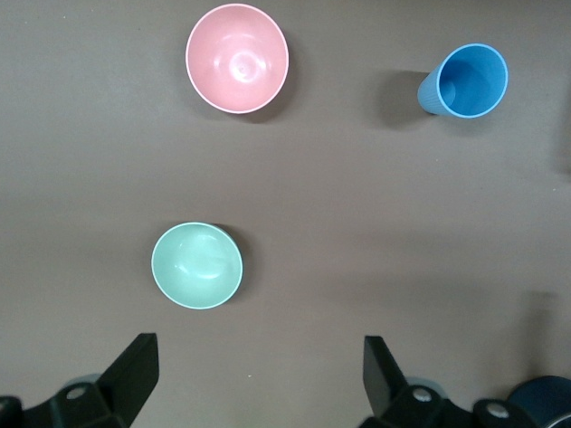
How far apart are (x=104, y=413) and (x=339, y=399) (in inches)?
23.55

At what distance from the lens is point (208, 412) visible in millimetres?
623

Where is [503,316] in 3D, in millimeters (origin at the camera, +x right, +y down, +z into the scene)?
(360, 169, 571)

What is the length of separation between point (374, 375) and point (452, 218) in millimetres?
476

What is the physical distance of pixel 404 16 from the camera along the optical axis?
1.608 feet

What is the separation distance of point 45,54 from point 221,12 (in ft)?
0.913

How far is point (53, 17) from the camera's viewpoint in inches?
19.84

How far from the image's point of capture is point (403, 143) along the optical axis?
0.523 meters

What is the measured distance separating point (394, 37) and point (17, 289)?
72.2cm

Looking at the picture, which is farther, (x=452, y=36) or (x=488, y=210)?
(x=488, y=210)

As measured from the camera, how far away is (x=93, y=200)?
0.555m

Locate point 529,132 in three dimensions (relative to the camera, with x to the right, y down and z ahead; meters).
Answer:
(0.363, -0.121, 0.515)

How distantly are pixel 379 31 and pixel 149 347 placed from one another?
0.509m

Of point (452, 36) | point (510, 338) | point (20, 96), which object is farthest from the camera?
point (510, 338)

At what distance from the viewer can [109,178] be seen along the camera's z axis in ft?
1.795

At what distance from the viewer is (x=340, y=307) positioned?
0.576m

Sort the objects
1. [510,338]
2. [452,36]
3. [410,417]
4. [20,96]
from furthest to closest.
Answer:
[510,338]
[20,96]
[452,36]
[410,417]

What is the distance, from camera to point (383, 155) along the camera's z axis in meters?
0.528

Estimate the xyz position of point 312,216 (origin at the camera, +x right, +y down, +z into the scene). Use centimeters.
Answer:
(4.2, 0.4, 54.9)

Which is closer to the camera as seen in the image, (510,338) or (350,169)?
(350,169)

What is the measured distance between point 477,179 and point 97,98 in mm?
588

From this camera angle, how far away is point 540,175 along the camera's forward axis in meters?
0.526

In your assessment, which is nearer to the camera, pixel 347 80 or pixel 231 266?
pixel 347 80
